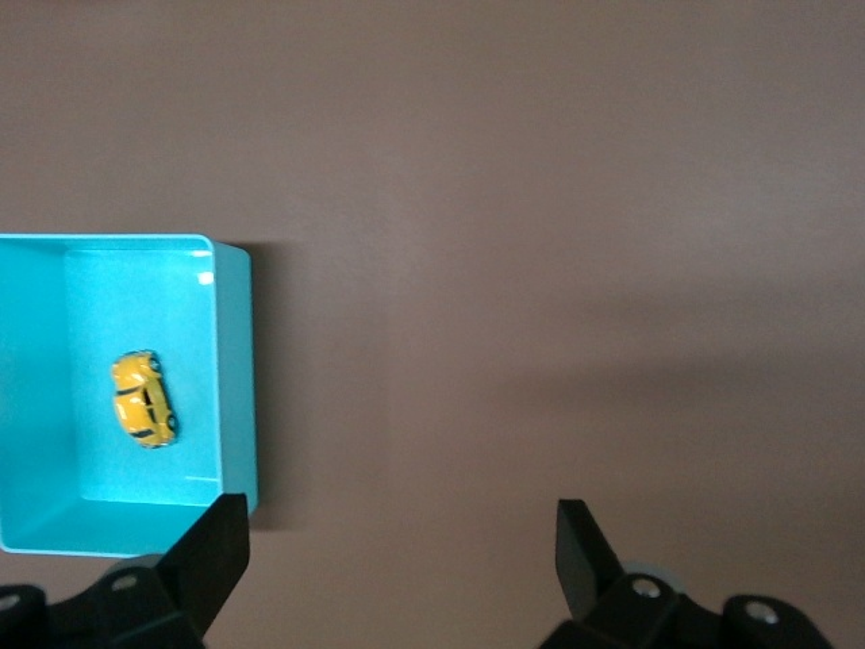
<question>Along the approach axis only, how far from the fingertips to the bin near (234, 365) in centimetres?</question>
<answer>Approximately 36.9 cm</answer>
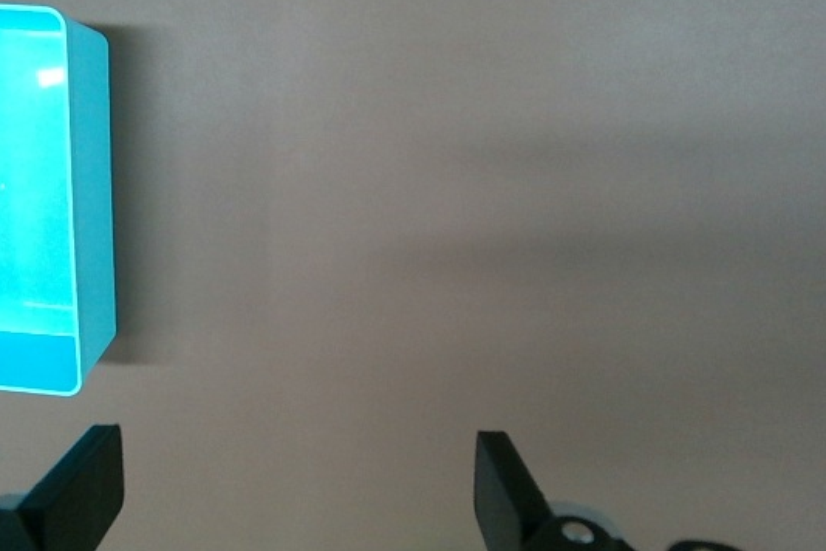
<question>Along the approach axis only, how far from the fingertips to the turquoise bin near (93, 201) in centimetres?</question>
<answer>Approximately 36.7 cm</answer>
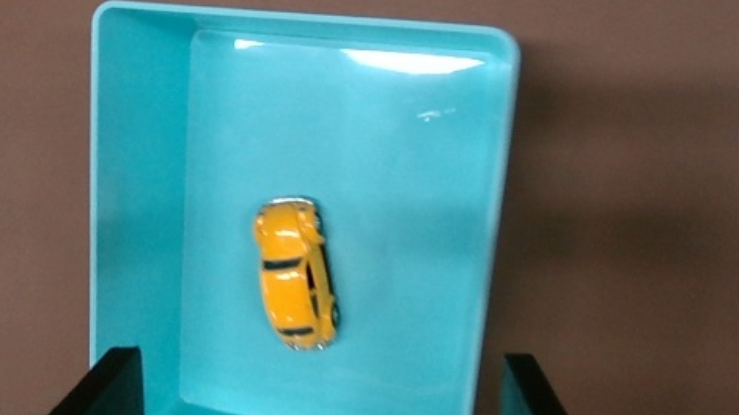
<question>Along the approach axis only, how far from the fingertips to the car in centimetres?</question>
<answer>Approximately 25.4 cm</answer>
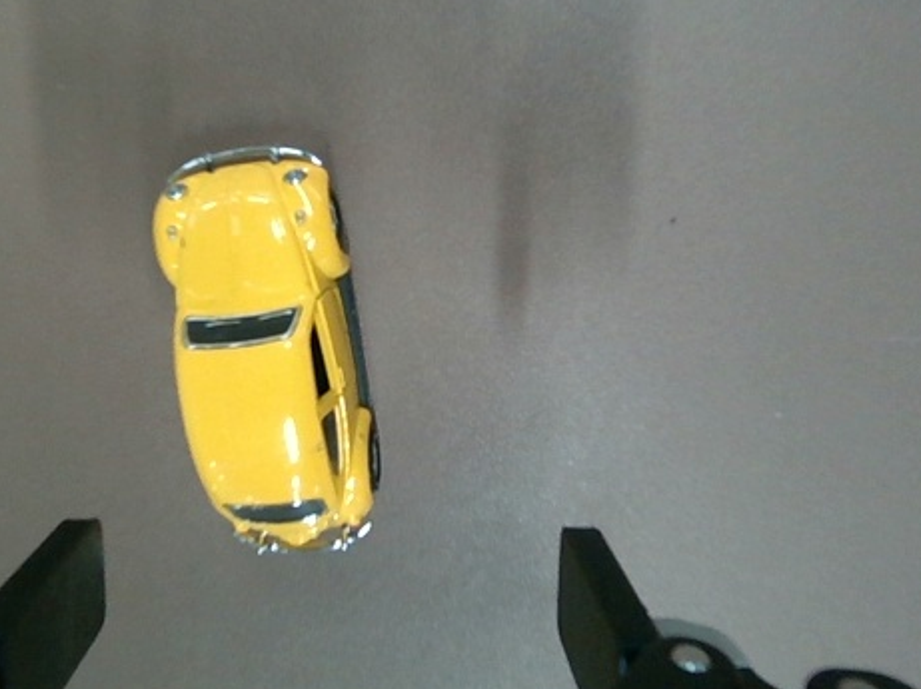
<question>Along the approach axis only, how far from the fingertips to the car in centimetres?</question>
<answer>Approximately 2.5 cm</answer>
